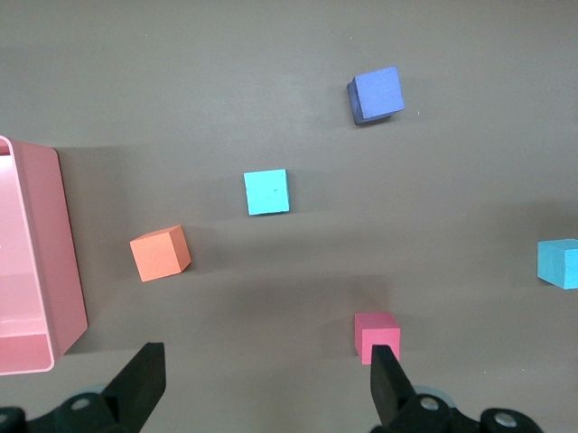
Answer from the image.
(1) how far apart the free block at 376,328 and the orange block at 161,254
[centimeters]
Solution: 33.8
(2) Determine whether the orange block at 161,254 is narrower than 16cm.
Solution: yes
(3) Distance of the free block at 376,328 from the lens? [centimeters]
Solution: 53.3
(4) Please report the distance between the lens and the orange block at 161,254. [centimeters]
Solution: 50.3
